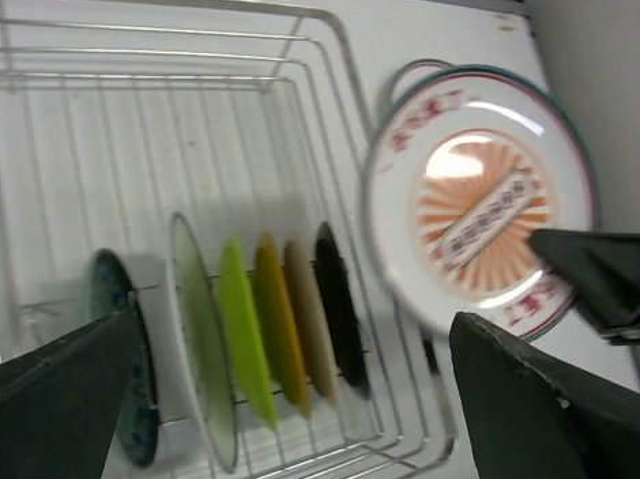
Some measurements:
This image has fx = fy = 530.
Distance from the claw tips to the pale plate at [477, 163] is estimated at 24.1 cm.
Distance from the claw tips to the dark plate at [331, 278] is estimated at 23.8 cm.
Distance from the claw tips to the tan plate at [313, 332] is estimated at 20.3 cm.
